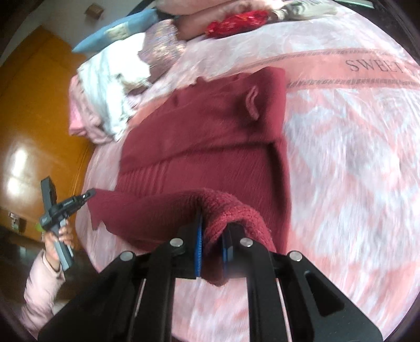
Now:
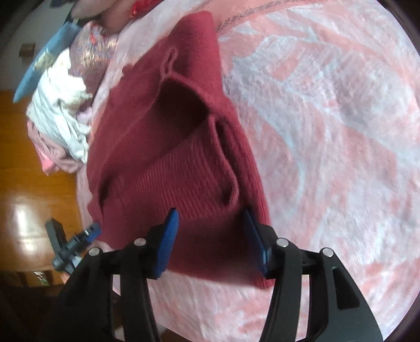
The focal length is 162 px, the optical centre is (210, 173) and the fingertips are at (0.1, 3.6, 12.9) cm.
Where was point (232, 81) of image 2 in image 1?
[289, 127]
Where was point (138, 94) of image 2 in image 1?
[213, 106]
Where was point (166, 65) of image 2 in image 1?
[249, 98]
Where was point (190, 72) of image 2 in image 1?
[265, 111]
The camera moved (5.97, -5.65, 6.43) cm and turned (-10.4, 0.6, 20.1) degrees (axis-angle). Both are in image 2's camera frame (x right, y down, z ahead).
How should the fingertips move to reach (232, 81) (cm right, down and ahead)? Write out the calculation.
In image 1: (289, 127)
Lens distortion: too large to triangulate
Estimated depth ~ 14.2 cm
Right of the camera ~ 2.2 cm
Down from the camera ~ -9.1 cm
Offset = (right, down, depth) - fingertips = (2.2, -9.1, 14.2) - (0.1, 3.6, 12.9) = (2.1, -12.7, 1.3) cm
If I closed now, would that point be between the fingertips? no
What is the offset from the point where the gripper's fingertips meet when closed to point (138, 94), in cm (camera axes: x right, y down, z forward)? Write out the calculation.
In image 1: (213, 106)
Lens distortion: too large to triangulate
Estimated depth ~ 20.9 cm
Right of the camera ~ -11.0 cm
Down from the camera ~ -12.0 cm
Offset = (right, down, depth) - fingertips = (-11.0, -12.0, 20.9) - (0.1, 3.6, 12.9) = (-11.1, -15.6, 8.0) cm
If I closed now, would that point be between the fingertips? no
